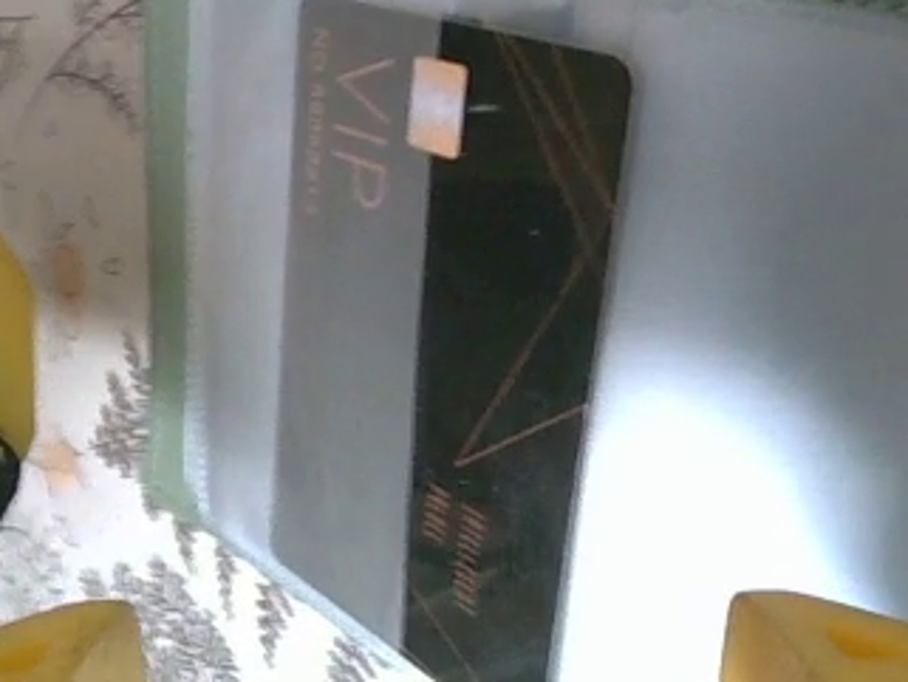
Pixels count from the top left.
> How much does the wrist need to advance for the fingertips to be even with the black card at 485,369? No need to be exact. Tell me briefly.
42 mm forward.
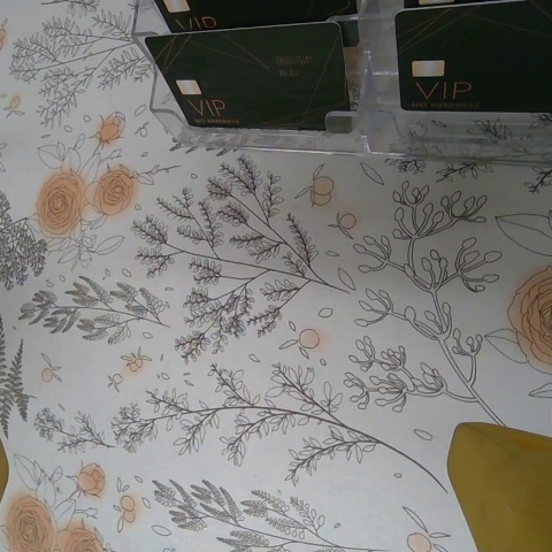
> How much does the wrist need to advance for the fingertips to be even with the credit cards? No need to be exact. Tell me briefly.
137 mm forward.
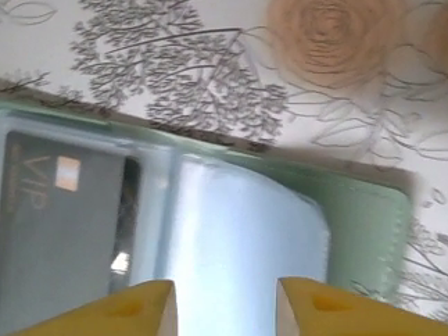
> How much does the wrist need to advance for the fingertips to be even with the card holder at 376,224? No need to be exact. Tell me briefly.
61 mm forward.
